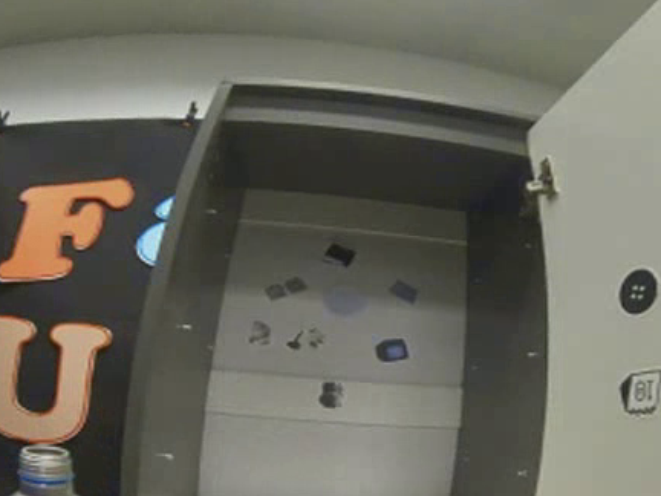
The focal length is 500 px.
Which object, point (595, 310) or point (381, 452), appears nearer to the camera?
point (595, 310)

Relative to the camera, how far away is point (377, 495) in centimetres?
64.4

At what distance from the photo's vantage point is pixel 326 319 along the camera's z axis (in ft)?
2.454

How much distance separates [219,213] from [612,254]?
18.26 inches

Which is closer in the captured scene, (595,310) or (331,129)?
(595,310)

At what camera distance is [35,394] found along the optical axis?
80.6cm

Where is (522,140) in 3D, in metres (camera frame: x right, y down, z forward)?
(0.247, -0.168, 0.592)

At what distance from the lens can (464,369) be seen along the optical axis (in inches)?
28.49

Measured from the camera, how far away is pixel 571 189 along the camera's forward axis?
452 millimetres

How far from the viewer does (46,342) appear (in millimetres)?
855

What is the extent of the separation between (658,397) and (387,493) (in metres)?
0.511

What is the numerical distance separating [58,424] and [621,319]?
94.6 centimetres

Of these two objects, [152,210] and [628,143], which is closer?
[628,143]

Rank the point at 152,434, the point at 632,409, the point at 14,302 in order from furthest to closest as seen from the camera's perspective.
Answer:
the point at 14,302 > the point at 152,434 > the point at 632,409

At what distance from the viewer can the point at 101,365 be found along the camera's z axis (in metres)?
0.851

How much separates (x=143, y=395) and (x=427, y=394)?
0.478 m

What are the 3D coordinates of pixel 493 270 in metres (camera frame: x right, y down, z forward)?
(0.235, 0.031, 0.678)

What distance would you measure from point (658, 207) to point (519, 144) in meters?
0.301

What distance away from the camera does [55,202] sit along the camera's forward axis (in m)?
1.003

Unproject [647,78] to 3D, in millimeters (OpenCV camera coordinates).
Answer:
(263, -177, 328)

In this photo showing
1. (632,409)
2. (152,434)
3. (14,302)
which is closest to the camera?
(632,409)

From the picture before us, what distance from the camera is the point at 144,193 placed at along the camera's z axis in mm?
1036

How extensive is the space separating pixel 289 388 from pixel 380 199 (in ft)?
1.255
